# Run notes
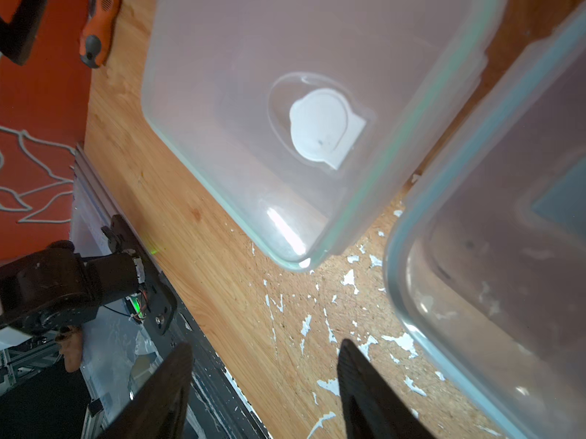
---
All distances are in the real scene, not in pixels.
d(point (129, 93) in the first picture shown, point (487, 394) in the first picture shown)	44.7 centimetres
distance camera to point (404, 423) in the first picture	6.4 centimetres
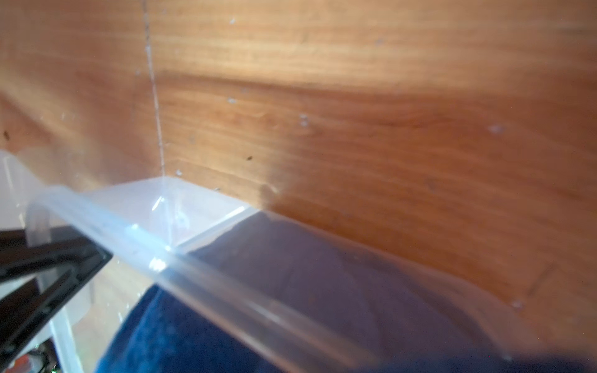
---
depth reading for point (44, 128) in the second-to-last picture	41.0 centimetres
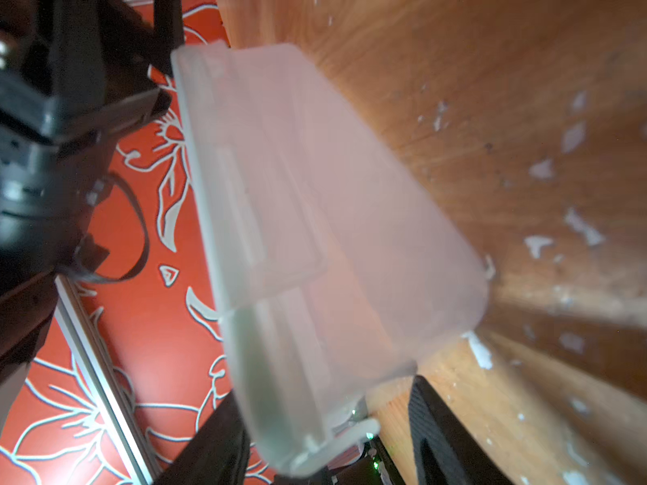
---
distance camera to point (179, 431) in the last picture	59.2 centimetres
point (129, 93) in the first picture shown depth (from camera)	32.8 centimetres
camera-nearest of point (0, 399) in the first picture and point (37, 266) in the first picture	point (37, 266) in the first picture
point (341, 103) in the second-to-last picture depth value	7.6 centimetres
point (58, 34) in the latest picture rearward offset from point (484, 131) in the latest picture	4.2 centimetres
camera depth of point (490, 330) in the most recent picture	8.9 centimetres
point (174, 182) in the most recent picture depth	55.1 centimetres
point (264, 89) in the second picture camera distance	8.9 centimetres
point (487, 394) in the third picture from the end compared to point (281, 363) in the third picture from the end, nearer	point (487, 394) in the third picture from the end
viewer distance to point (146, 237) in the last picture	52.6 centimetres
